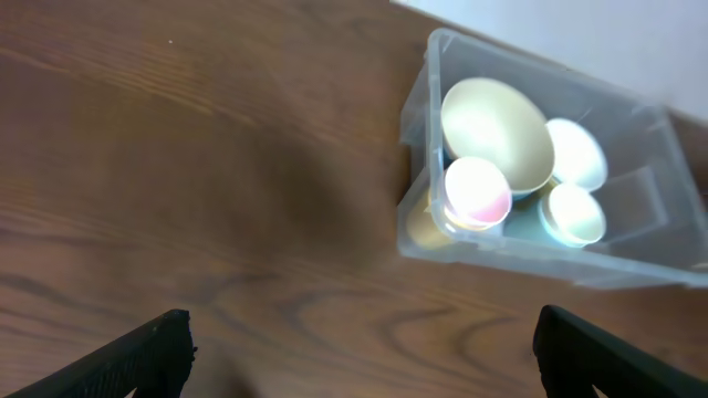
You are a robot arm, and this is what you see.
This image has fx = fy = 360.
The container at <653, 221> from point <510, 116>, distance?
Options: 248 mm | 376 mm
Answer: 248 mm
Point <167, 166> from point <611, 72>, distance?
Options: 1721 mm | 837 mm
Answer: 837 mm
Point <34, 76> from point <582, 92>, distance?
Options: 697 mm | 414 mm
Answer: 697 mm
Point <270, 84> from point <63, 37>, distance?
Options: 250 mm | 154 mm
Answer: 250 mm
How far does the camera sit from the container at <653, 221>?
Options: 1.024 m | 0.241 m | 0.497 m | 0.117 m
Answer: 0.497 m
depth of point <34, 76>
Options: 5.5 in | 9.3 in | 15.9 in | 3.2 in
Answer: 15.9 in
